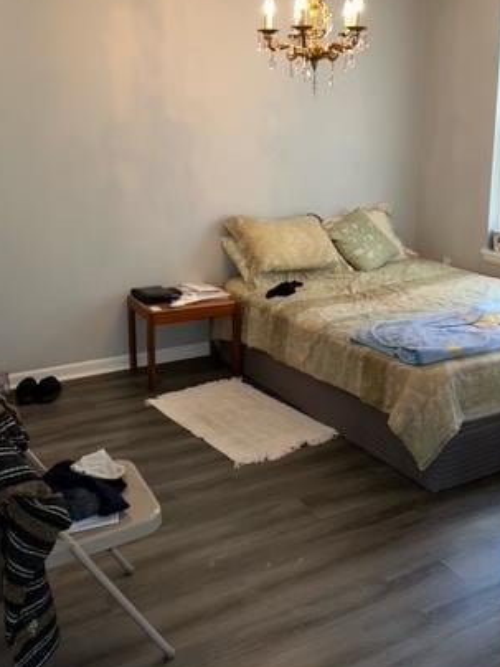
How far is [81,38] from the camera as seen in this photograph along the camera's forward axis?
4.07 meters

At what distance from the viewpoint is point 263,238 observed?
456cm

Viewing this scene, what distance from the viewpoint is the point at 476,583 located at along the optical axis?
2508 millimetres

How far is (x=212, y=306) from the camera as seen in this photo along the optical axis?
170 inches

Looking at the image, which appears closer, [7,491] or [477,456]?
[7,491]

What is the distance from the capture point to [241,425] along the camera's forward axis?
3.79m

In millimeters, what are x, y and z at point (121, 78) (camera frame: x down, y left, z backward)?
(-1479, 745, -4227)

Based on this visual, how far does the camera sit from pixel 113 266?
447 centimetres

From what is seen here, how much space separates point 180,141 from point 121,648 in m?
3.06

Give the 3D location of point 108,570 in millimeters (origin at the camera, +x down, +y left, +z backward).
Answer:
(824, 493, -2642)

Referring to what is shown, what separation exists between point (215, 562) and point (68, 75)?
280 cm

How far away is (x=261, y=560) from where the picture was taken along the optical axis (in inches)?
105

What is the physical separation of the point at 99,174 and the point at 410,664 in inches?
124

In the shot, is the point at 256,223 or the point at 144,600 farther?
the point at 256,223

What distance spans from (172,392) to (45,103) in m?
1.76

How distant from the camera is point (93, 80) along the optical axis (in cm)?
415

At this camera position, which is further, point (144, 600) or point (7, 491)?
point (144, 600)

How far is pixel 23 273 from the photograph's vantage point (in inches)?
166

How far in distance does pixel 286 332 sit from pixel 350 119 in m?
1.92

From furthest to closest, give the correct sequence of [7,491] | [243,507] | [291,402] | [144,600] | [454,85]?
[454,85], [291,402], [243,507], [144,600], [7,491]

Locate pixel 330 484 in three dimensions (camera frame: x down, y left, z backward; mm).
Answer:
(648, -350, -3196)

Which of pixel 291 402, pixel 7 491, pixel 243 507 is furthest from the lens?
pixel 291 402

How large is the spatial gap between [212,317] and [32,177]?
1.31m
